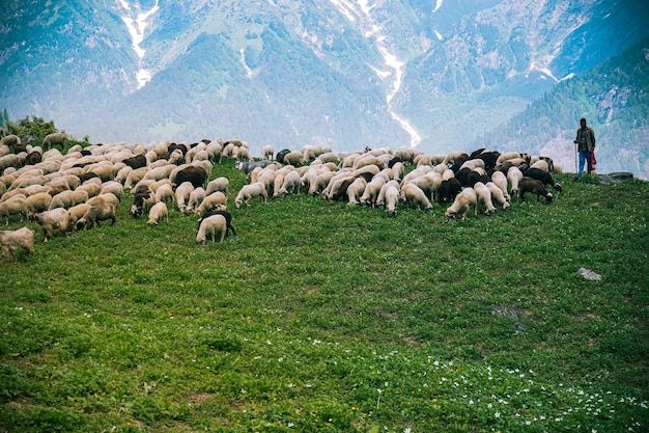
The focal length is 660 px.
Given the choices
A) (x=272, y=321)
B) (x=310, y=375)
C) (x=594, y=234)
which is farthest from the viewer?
(x=594, y=234)

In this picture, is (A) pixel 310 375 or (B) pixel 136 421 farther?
(A) pixel 310 375

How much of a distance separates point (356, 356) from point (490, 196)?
14.2 meters

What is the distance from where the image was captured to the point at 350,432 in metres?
12.3

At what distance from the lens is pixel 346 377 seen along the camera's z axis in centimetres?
1430

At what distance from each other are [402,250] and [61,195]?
14338 millimetres

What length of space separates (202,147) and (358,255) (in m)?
18.7

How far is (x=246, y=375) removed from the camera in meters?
13.9

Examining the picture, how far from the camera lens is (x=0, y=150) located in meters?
39.2

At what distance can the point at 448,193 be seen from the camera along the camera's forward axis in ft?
93.5

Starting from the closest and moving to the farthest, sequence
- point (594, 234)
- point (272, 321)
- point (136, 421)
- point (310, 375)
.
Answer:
point (136, 421) < point (310, 375) < point (272, 321) < point (594, 234)

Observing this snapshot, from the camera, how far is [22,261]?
21.5 meters

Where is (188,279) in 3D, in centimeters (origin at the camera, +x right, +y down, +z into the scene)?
(-430, 199, 2070)

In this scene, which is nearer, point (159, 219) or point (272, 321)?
point (272, 321)

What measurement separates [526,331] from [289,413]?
8.19m

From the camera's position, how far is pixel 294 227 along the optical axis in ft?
85.3

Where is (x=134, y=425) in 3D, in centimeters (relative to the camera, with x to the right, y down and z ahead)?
(-339, 371, 1170)

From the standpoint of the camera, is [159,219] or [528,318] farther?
[159,219]

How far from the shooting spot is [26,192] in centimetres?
2850

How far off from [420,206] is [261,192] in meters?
7.33

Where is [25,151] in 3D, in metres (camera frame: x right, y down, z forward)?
(-18.59, -4.06, 40.81)

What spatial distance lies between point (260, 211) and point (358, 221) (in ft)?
15.1

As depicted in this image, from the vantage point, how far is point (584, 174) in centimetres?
3244
